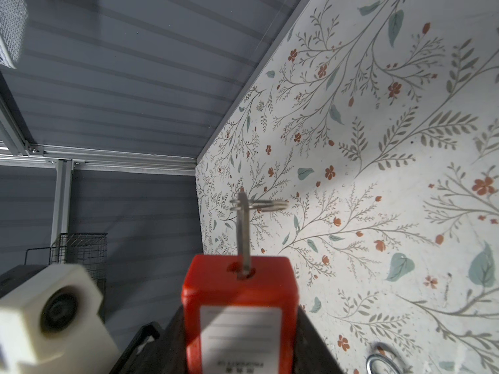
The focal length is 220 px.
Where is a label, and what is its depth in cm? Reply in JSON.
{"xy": [240, 337], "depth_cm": 7.4}
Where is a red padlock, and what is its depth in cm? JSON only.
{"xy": [240, 301], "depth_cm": 7.1}
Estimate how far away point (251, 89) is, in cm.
46.4
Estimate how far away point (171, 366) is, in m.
0.07
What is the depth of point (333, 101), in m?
0.29
